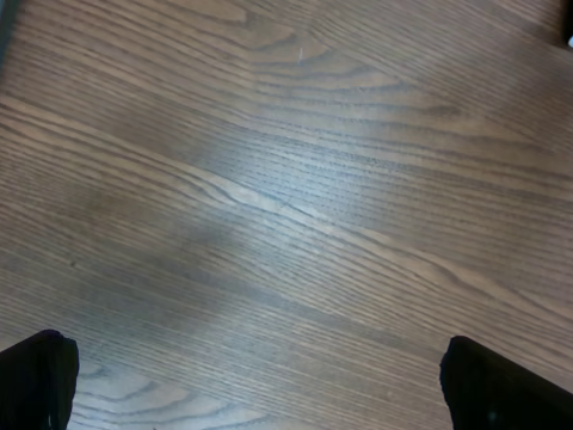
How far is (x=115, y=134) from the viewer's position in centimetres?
26.9

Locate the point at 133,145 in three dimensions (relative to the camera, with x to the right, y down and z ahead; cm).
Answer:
(-11.1, -5.0, 27.2)

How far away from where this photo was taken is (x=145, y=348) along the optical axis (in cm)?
28.1

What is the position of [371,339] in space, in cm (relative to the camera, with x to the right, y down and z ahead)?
(6.8, 10.1, 31.9)

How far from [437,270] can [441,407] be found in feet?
0.39

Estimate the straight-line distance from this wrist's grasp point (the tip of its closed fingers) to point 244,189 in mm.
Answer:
205

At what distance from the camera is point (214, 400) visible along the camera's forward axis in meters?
0.29

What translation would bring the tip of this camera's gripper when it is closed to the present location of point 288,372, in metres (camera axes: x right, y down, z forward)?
(0.009, 0.090, 0.211)

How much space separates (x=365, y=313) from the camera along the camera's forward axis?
31.7 cm

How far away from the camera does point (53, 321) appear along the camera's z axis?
0.872ft

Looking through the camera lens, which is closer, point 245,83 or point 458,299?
point 245,83

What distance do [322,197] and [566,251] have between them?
225mm

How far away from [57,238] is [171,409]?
0.502ft

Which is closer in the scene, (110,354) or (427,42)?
(110,354)

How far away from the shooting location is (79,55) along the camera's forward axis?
0.26 metres

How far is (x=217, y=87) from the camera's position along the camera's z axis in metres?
0.28

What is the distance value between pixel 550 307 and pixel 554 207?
0.09 m

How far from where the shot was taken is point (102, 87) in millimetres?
265

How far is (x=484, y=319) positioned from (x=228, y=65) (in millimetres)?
295

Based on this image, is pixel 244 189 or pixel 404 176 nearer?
pixel 244 189

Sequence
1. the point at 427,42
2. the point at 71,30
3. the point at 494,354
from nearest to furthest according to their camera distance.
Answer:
1. the point at 494,354
2. the point at 71,30
3. the point at 427,42

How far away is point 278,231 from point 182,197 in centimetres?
7.7

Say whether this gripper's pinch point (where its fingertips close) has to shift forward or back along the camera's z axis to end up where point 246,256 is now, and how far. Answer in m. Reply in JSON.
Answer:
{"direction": "forward", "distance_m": 0.199}

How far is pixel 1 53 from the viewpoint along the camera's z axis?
247mm

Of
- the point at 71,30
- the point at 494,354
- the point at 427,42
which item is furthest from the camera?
the point at 427,42

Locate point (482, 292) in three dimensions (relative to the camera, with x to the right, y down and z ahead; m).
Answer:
(0.165, 0.065, 0.339)

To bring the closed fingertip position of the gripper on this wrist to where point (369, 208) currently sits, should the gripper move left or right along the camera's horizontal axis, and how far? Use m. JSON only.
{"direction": "right", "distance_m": 0.073}
